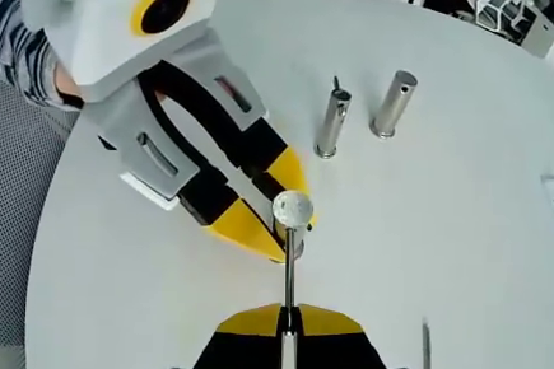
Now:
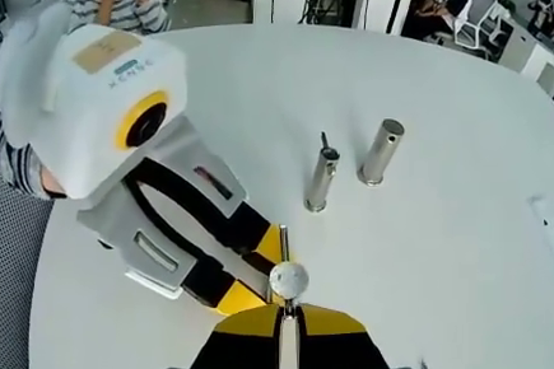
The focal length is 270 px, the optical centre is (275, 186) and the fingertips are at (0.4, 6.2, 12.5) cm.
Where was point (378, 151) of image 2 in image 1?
[391, 104]
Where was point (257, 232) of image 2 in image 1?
[271, 152]
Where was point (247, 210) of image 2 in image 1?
[264, 127]
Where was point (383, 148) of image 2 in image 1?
[396, 101]
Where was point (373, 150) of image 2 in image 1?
[386, 104]
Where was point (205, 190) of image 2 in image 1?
[223, 100]
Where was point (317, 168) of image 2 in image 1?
[328, 111]
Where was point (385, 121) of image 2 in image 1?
[398, 72]
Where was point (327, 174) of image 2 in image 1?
[338, 116]
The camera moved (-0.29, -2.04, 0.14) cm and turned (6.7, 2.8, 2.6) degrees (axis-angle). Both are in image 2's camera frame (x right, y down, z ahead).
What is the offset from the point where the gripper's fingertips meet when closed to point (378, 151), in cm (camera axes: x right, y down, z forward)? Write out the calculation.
Match in image 1: (391, 104)
Lens distortion: too large to triangulate
Estimated depth ≈ 20.6 cm
Right of the camera ≈ 8.4 cm
Down from the camera ≈ -2.9 cm
From the fingertips = (right, down, depth) − fingertips = (8.4, -2.9, 20.6) − (0.4, 6.2, 12.5) = (8.0, -9.1, 8.1) cm
Between the fingers? no
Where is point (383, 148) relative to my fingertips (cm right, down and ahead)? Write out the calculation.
Match in image 1: (396, 101)
Lens distortion: too large to triangulate
Estimated depth ≈ 20.0 cm
Right of the camera ≈ 8.6 cm
Down from the camera ≈ -3.0 cm
From the fingertips = (right, down, depth) − fingertips = (8.6, -3.0, 20.0) − (0.4, 6.2, 12.5) = (8.2, -9.2, 7.5) cm
Between the fingers? no
